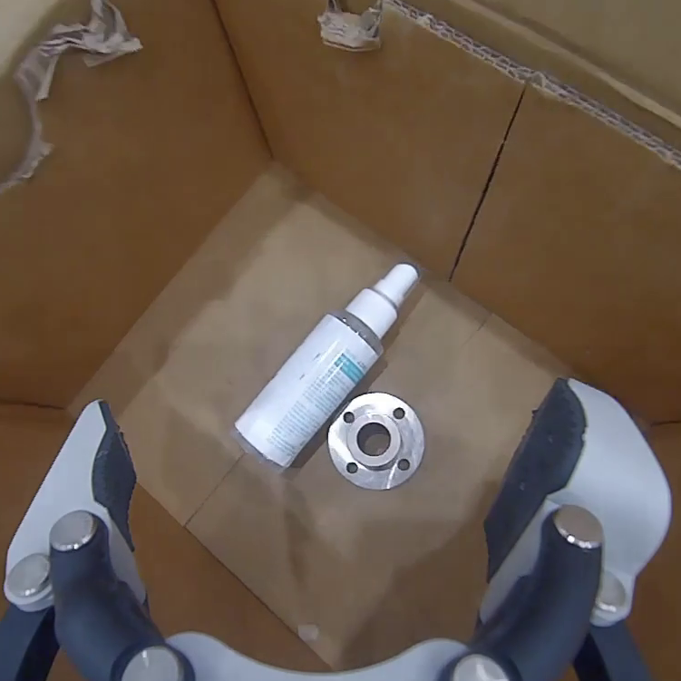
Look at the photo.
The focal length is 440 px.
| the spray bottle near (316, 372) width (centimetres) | 4 |
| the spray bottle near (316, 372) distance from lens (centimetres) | 23 |
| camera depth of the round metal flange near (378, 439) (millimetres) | 261 |
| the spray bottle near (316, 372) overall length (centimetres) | 13 |
